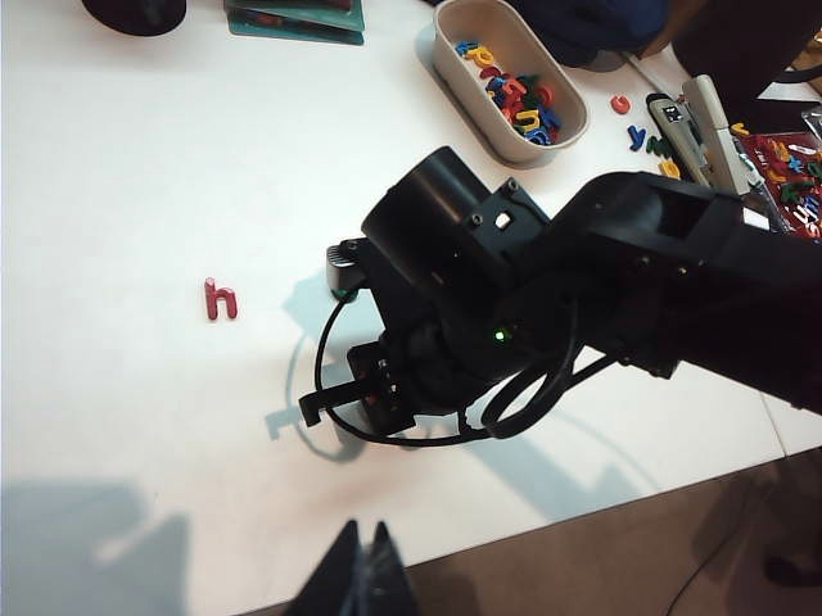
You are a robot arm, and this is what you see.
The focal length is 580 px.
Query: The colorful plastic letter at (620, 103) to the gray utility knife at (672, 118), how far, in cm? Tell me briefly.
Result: It's about 6.7 cm.
